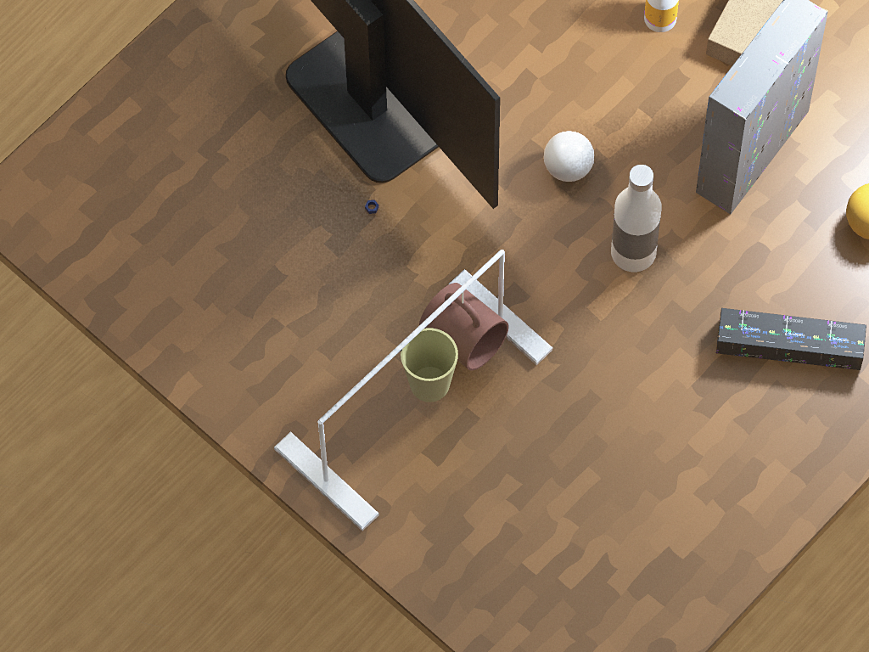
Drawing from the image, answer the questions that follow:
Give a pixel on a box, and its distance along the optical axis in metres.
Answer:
(791, 339), 4.732 metres

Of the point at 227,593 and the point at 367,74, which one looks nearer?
the point at 367,74

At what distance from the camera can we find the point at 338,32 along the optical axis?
194.76 inches

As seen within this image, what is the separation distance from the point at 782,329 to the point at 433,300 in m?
0.459

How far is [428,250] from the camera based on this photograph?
4829 millimetres

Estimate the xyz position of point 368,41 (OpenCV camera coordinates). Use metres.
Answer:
(-0.084, -0.364, 4.685)

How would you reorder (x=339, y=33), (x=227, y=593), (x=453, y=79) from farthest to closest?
(x=227, y=593), (x=339, y=33), (x=453, y=79)

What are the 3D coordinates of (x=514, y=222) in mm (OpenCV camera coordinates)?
(106, -137, 4845)

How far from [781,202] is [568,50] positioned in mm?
360

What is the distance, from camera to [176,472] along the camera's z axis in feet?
18.626

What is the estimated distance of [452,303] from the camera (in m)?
4.656

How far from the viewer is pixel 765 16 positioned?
16.115 ft

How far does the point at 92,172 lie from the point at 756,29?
2.974ft

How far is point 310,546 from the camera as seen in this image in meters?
5.628

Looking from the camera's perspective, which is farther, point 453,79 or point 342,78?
point 342,78

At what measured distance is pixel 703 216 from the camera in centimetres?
484.6

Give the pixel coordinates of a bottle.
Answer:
(636,222)

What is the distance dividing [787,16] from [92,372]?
1.548 meters

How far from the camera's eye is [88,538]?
5635mm
